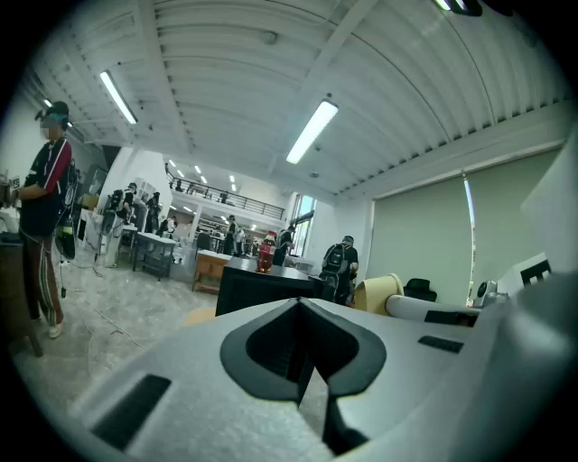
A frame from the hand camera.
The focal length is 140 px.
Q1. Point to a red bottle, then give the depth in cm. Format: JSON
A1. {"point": [265, 256], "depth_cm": 52}

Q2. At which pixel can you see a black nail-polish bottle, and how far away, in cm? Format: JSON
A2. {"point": null, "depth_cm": null}

